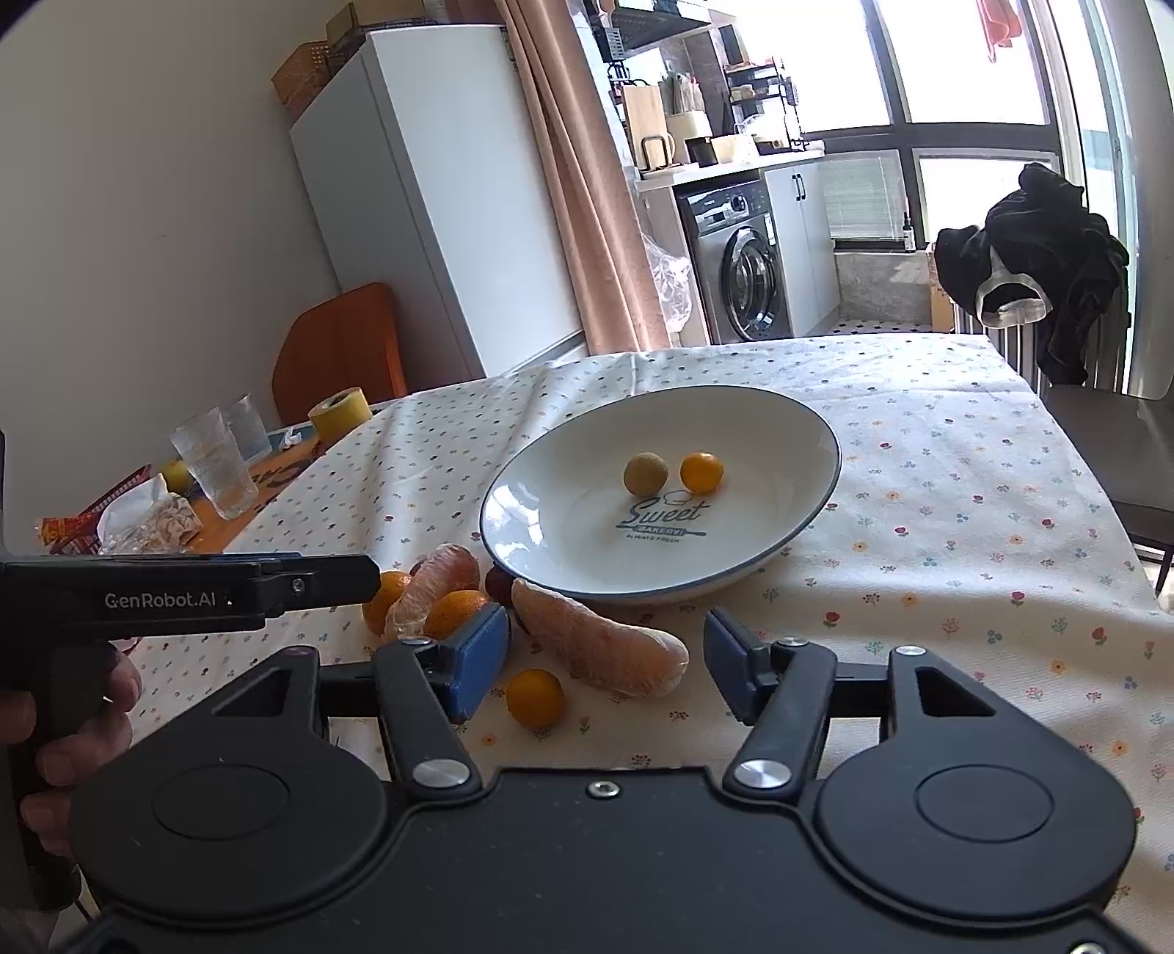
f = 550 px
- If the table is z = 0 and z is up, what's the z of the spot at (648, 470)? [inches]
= 0.8
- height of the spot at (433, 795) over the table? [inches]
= 5.4
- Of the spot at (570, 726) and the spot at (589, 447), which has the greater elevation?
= spot at (589, 447)
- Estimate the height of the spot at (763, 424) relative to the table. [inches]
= 1.0
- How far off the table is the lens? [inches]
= 7.4
